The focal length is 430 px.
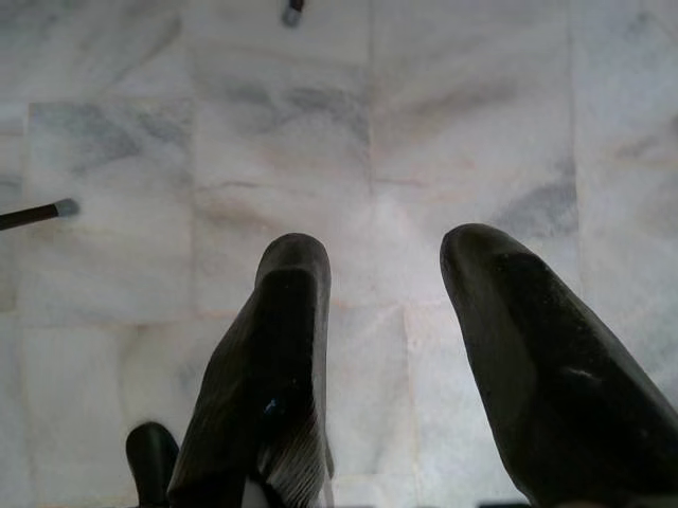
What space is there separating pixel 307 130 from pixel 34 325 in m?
0.535

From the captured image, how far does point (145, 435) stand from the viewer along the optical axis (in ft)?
2.025

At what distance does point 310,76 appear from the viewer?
2.285 ft

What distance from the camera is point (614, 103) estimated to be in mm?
685

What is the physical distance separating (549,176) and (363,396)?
45.2cm

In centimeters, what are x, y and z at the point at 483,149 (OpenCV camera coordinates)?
(23.4, -15.7, 67.7)

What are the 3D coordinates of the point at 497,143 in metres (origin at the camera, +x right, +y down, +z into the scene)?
(0.256, -0.168, 0.678)

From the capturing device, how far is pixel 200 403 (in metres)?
0.066

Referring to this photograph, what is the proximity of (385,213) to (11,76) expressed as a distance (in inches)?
27.69

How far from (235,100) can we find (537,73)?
19.67 inches

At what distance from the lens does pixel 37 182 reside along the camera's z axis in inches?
26.94

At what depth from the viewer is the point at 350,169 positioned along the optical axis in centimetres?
67.2

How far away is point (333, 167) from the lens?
0.672 m

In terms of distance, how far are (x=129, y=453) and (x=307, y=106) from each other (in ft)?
1.970

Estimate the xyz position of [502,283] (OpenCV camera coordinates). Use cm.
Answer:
(2.7, 0.6, 7.0)

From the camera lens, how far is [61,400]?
0.641m

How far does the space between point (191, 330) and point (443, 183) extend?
17.90 inches

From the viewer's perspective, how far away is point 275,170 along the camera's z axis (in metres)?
0.674
